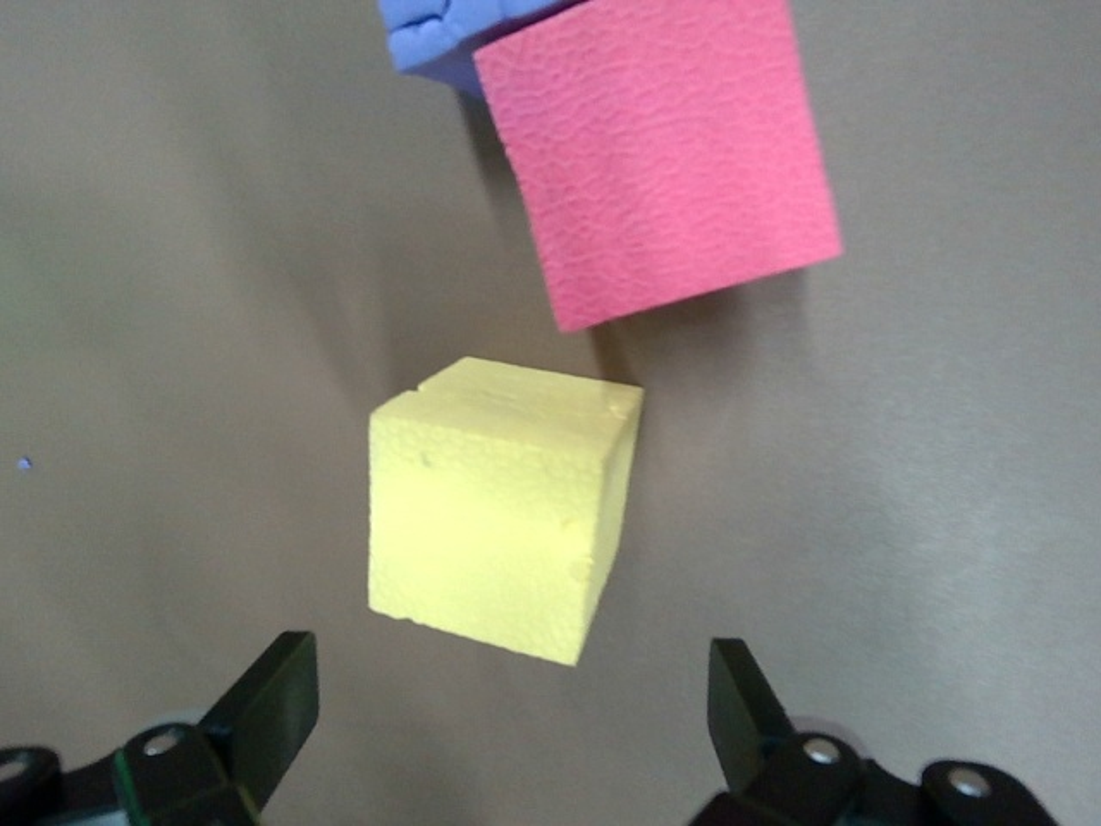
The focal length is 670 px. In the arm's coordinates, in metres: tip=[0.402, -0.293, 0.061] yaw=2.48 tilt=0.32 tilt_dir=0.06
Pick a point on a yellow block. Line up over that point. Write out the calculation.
Yellow block: pixel (499, 515)
Going straight down, the gripper lands at: (523, 651)
Offset right in the picture ≈ -0.005 m
Offset up in the picture ≈ 0.039 m
Picture right, in the arm's axes = (cos(yaw), sin(yaw)) = (cos(2.48), sin(2.48)) = (-0.789, 0.614)
Picture up, in the arm's axes = (-sin(yaw), cos(yaw)) = (-0.614, -0.789)
Move = offset right · picture right + offset up · picture up = -0.005 · (-0.789, 0.614) + 0.039 · (-0.614, -0.789) = (-0.020, -0.034) m
New position = tip + move = (0.402, -0.293) + (-0.020, -0.034) = (0.382, -0.327) m
Distance to move = √((-0.020)² + (-0.034)²) = 0.039 m
Already lined up (within 0.02 m)? 0.039 ≥ 0.02, so no
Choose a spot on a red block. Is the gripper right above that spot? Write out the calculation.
Red block: pixel (663, 155)
Going straight down, the gripper lands at: (523, 651)
Offset right in the picture ≈ 0.032 m
Offset up in the picture ≈ 0.119 m
Picture right, in the arm's axes = (cos(yaw), sin(yaw)) = (cos(2.48), sin(2.48)) = (-0.789, 0.614)
Picture up, in the arm's axes = (-sin(yaw), cos(yaw)) = (-0.614, -0.789)
Move = offset right · picture right + offset up · picture up = 0.032 · (-0.789, 0.614) + 0.119 · (-0.614, -0.789) = (-0.098, -0.074) m
New position = tip + move = (0.402, -0.293) + (-0.098, -0.074) = (0.304, -0.367) m
Distance to move = √((-0.098)² + (-0.074)²) = 0.123 m
Lined up (within 0.02 m)? 0.123 ≥ 0.02, so no
